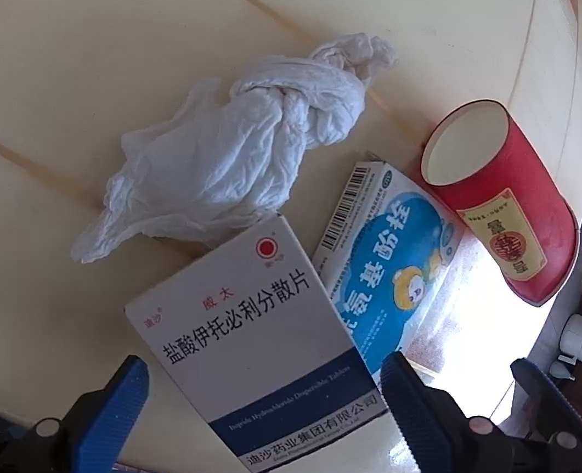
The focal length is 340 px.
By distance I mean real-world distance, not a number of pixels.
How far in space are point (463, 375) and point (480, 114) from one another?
7.45 inches

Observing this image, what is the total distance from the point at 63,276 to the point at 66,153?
45 mm

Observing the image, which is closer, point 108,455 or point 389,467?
point 108,455

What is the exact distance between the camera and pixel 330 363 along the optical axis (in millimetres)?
106

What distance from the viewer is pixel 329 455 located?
17.9 centimetres

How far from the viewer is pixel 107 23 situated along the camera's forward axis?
93mm

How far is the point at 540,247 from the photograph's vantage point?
0.407 ft

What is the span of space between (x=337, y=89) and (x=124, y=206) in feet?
0.251

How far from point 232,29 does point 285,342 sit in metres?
0.117

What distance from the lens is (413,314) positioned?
146 millimetres

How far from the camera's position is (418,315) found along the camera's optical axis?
5.83 inches

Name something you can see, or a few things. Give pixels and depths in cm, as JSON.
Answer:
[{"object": "blue cartoon medicine box", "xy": [393, 275], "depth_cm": 13.4}, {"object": "crumpled white tissue", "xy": [234, 159], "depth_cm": 9.3}]

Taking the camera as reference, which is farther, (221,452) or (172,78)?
(221,452)

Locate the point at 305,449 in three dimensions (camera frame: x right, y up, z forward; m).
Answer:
(0.007, -0.080, 0.109)

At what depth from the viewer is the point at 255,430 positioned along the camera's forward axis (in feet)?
0.348

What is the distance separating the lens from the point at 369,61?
11.3cm

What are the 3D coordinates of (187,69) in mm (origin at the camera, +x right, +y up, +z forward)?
(-37, 62, 109)

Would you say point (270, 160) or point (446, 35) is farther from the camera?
point (446, 35)
